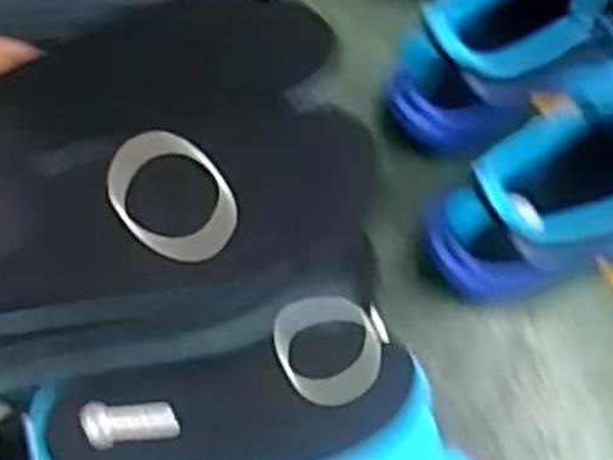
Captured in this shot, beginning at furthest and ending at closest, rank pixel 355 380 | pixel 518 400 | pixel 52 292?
1. pixel 518 400
2. pixel 355 380
3. pixel 52 292

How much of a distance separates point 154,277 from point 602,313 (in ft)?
1.168

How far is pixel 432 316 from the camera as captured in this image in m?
0.616

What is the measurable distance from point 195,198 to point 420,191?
29.0 centimetres

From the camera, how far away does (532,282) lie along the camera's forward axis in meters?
0.598

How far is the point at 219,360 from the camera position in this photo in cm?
42.7

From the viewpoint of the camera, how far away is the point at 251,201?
15.48 inches

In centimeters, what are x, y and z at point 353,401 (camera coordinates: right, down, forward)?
(2.2, 8.0, 42.0)

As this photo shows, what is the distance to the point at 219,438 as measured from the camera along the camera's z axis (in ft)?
1.345

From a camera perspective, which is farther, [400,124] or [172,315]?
[400,124]

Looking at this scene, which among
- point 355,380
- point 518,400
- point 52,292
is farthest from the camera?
point 518,400

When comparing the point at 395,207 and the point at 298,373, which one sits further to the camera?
the point at 395,207

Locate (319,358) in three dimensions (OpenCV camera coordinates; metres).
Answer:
(0.006, 0.061, 0.430)

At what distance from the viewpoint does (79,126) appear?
1.353ft

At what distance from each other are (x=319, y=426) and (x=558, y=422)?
0.238 m

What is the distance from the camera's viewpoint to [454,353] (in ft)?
1.982

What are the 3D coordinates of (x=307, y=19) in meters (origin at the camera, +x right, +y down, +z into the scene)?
(0.000, -0.102, 0.448)

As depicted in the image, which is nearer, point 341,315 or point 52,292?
point 52,292

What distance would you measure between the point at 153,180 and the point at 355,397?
0.137 m

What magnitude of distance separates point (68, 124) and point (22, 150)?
0.079 feet

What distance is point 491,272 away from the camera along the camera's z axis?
59.6 centimetres

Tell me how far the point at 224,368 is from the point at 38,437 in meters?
0.093

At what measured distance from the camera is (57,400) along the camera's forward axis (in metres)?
0.411
